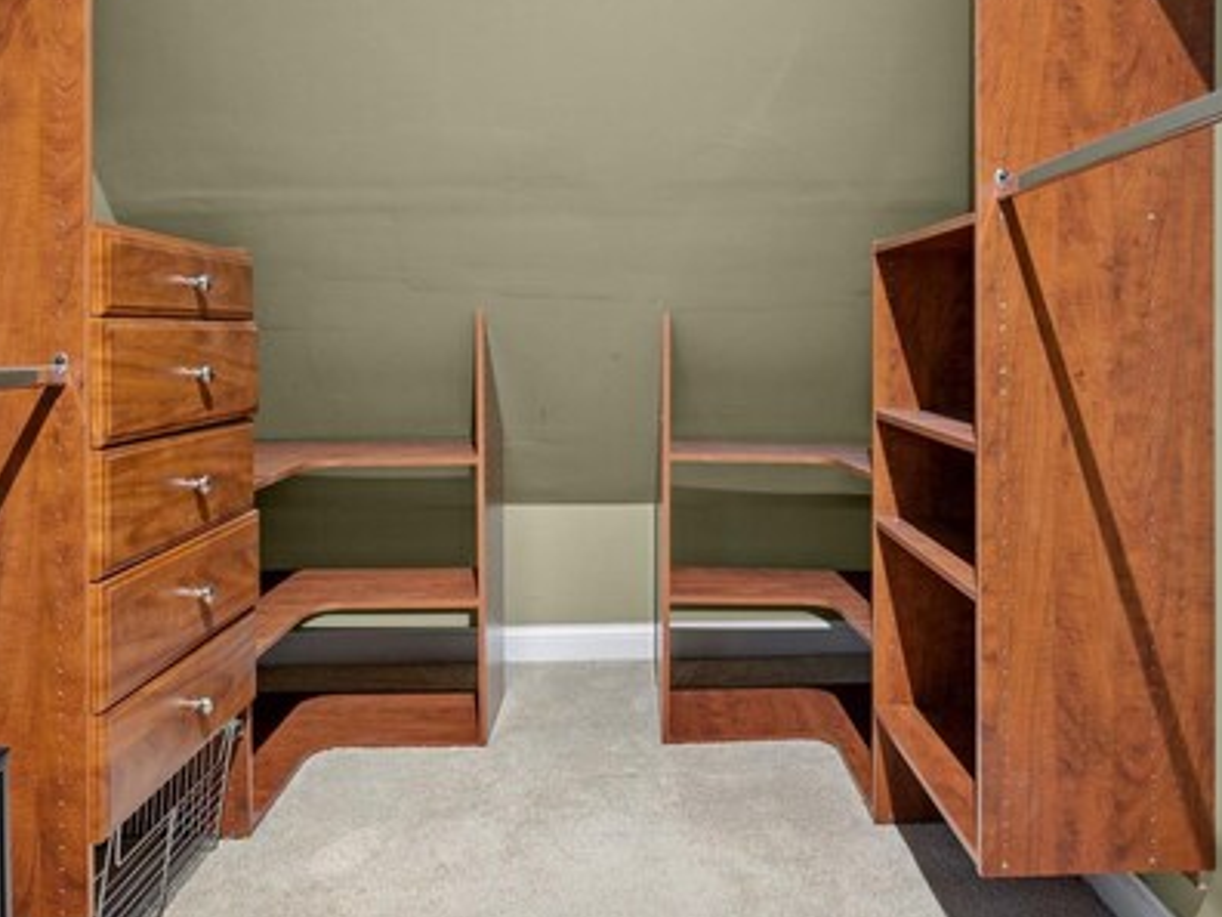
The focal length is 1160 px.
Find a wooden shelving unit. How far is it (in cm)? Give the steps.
Pixel: (381, 594)
Edge pixels: (245, 835), (486, 322)
Span in pixels = sqrt((486 - 245)**2 + (835 - 322)**2) = 567 px
True span ~ 126.8 cm
Depth = focal length * true span / span in pixels = 1160 * 126.8 / 567 = 259.4 cm
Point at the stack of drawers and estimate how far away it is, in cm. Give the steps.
Pixel: (168, 504)
Edge pixels: (143, 801), (174, 239)
Span in pixels = sqrt((174 - 143)**2 + (801 - 239)**2) = 563 px
True span ~ 86.3 cm
Depth = focal length * true span / span in pixels = 1160 * 86.3 / 563 = 177.8 cm
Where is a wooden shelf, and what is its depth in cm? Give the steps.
Pixel: (356, 455)
Edge pixels: (254, 461), (476, 452)
Span in pixels = sqrt((476 - 254)**2 + (461 - 452)**2) = 222 px
True span ~ 48.6 cm
Depth = focal length * true span / span in pixels = 1160 * 48.6 / 222 = 253.9 cm
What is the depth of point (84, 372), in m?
1.599
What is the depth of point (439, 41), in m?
2.351
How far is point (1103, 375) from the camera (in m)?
1.631
